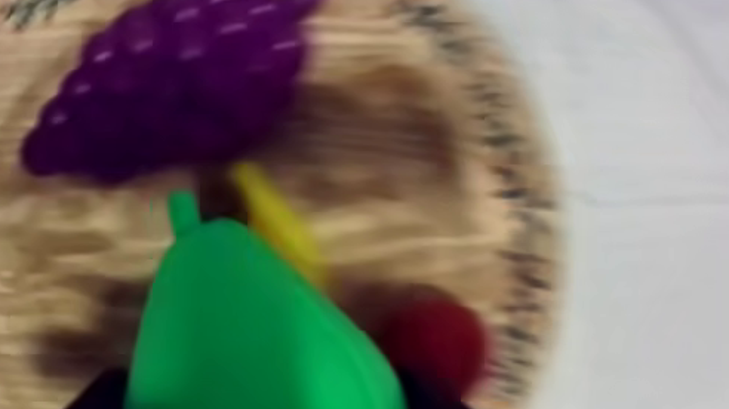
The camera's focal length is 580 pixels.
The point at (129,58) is 41 millimeters above the table.
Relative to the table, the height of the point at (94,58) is 35 millimeters.
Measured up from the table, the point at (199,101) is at 41 millimeters.
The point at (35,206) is 0 millimeters above the table.
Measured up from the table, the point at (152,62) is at 43 millimeters.
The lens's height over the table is 224 millimeters.
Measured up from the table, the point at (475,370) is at 40 millimeters.
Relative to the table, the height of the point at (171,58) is 44 millimeters.
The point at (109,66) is 38 millimeters above the table.
